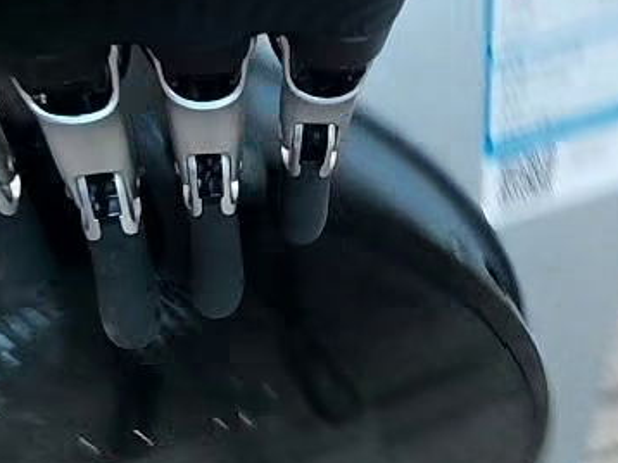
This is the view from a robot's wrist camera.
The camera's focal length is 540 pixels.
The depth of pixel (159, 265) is 130 mm.
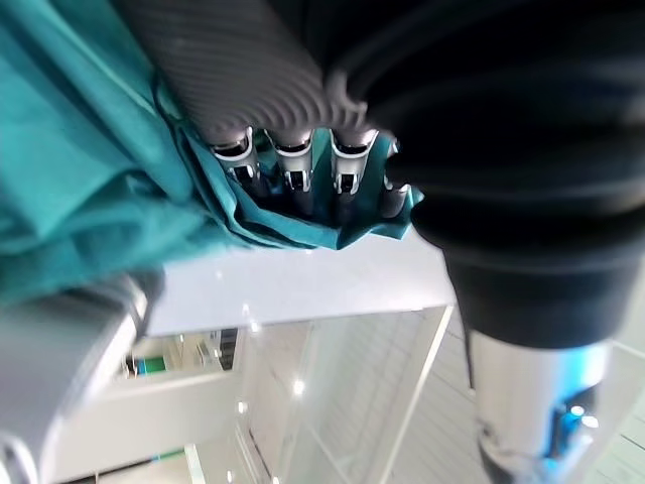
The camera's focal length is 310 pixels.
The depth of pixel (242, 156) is 138 mm.
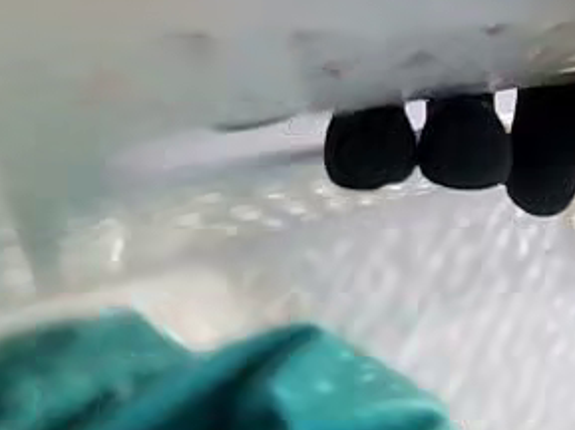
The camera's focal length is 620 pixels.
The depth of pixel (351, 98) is 90 mm.
